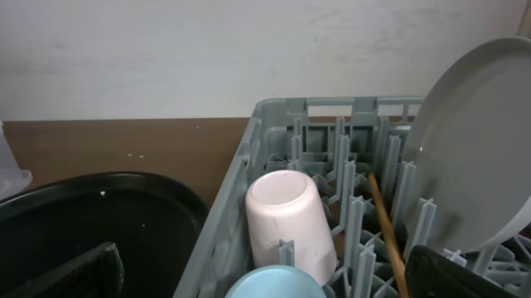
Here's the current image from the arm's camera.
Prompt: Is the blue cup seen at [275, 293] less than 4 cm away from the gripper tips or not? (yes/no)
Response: no

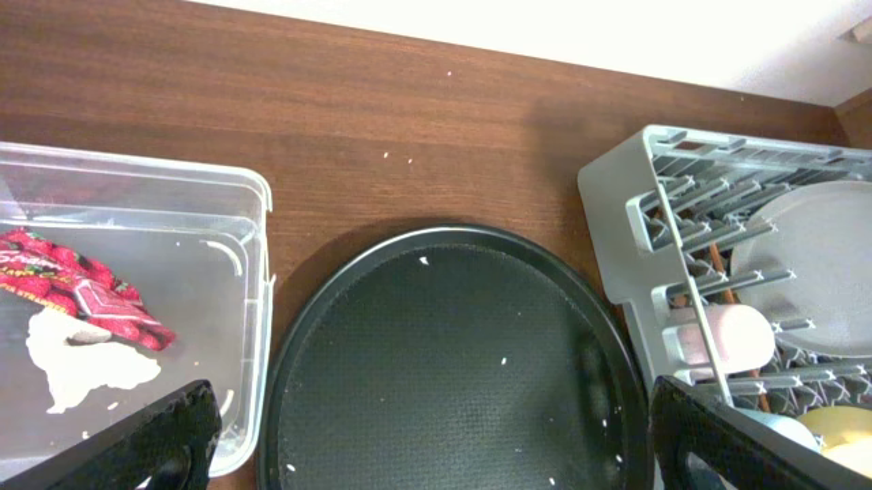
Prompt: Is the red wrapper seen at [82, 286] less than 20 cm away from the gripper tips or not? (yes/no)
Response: no

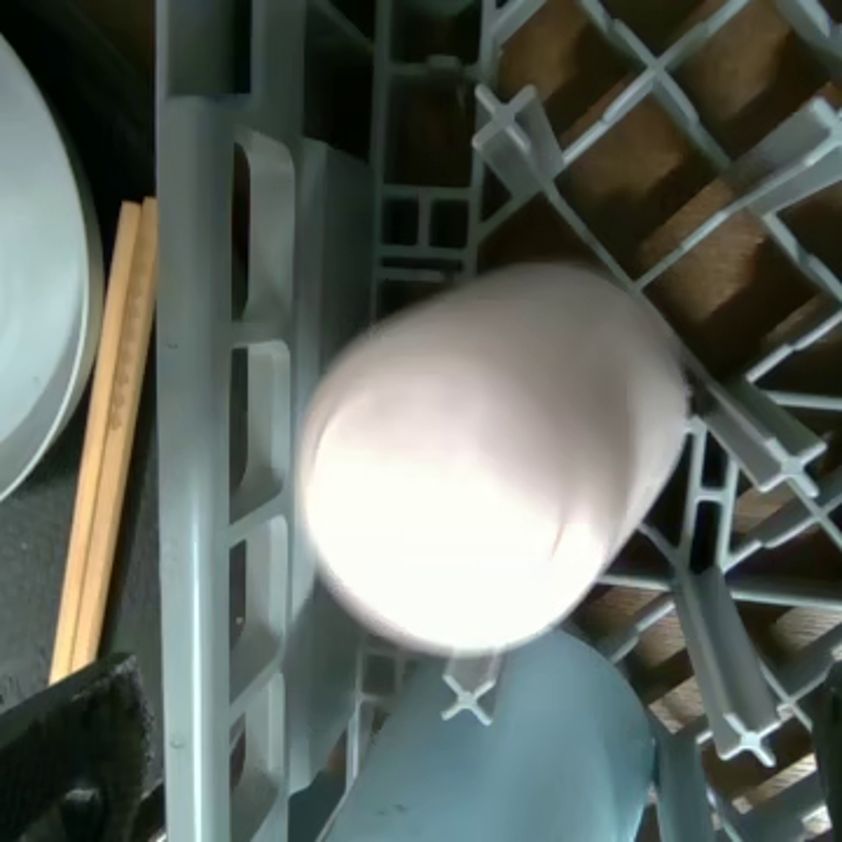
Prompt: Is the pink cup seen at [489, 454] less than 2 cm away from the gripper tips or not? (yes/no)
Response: no

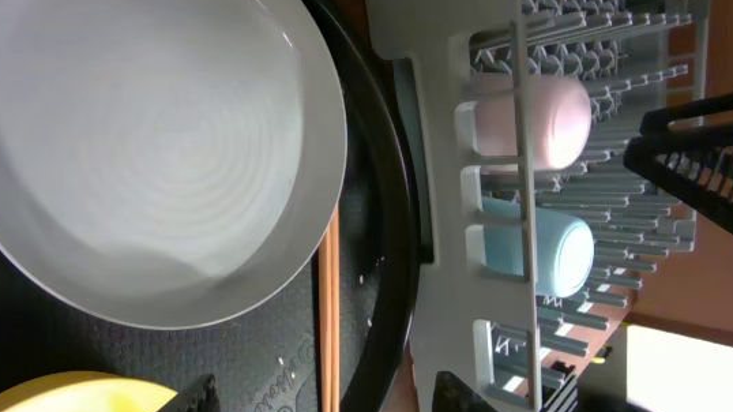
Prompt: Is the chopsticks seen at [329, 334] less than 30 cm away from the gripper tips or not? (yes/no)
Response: yes

